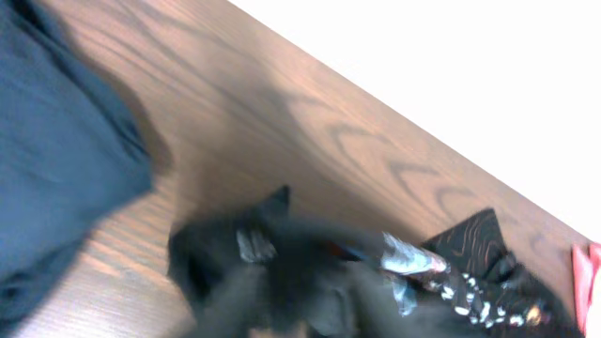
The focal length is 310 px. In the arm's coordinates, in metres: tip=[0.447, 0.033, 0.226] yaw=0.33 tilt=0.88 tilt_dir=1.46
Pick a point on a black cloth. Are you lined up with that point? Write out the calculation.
Black cloth: at (76, 165)
Where the gripper would land, going straight down: (189, 271)
Error right in the image ≈ -0.094 m
Error up in the image ≈ 0.070 m
Image right, in the arm's axes = (cos(yaw), sin(yaw)) = (cos(0.33), sin(0.33)) = (0.946, 0.324)
Image up, in the arm's axes = (-sin(yaw), cos(yaw)) = (-0.324, 0.946)
Move = error right · image right + error up · image up = -0.094 · (0.946, 0.324) + 0.070 · (-0.324, 0.946) = (-0.112, 0.036) m
Target = tip + move = (0.447, 0.033) + (-0.112, 0.036) = (0.335, 0.069) m
Distance to move = √((-0.112)² + 0.036²) = 0.118 m
Lined up (within 0.02 m)? 0.118 ≥ 0.02, so no
